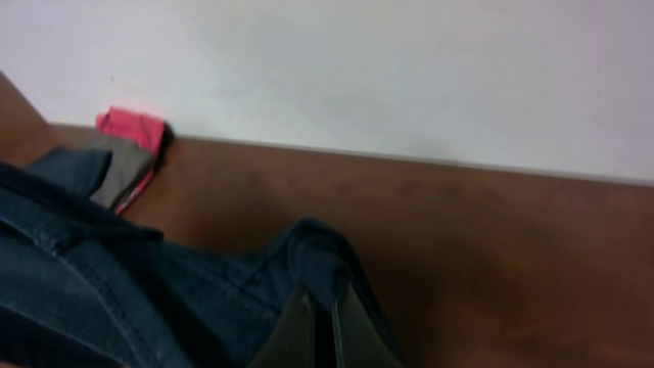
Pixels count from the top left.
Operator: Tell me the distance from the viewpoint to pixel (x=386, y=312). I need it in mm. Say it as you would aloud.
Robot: Five hundred thirty millimetres.
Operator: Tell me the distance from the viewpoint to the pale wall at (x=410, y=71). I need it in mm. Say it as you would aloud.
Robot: Five hundred ninety-two millimetres.
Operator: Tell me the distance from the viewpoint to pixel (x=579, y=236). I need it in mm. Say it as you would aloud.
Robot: Five hundred eighty-three millimetres.
